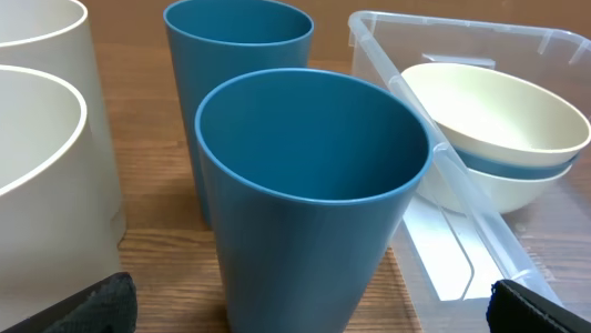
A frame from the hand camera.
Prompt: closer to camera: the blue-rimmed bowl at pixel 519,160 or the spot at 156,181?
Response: the blue-rimmed bowl at pixel 519,160

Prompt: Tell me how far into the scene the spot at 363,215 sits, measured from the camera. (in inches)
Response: about 4.6 in

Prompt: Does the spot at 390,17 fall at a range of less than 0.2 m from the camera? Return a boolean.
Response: false

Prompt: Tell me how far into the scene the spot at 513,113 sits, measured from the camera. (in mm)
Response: about 359 mm

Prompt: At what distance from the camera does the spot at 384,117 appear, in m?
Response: about 0.174 m

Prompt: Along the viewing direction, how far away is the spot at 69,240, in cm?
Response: about 12.3 cm

